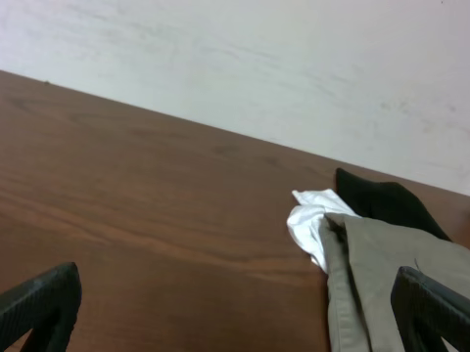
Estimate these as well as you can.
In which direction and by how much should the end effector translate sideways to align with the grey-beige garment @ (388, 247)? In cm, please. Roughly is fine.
Right by 16 centimetres.
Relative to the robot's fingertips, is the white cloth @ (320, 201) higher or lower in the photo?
Higher.
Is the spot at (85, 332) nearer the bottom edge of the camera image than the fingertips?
Yes.
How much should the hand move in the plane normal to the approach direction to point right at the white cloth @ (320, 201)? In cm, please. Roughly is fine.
Right by 12 centimetres / down by 16 centimetres.
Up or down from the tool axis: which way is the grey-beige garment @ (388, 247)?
Down.
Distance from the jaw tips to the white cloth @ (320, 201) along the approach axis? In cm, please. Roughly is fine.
34 centimetres.
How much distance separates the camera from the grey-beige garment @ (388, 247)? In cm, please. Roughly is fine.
33 centimetres.
